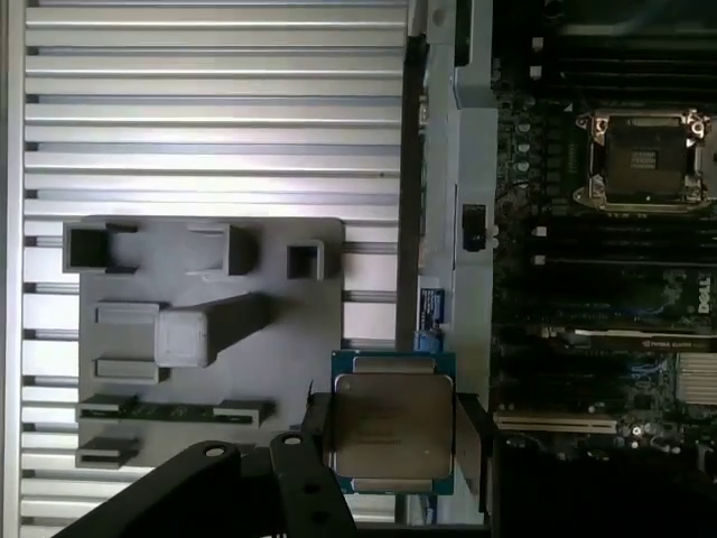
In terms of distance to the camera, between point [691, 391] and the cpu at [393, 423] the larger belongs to point [691, 391].
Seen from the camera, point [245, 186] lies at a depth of 14.4 in.
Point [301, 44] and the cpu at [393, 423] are 12.6 in apart.
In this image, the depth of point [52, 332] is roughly 14.8 in.
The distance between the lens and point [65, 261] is 12.8 in.
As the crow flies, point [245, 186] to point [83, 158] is 5.6 in.
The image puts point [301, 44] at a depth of 14.2 in.
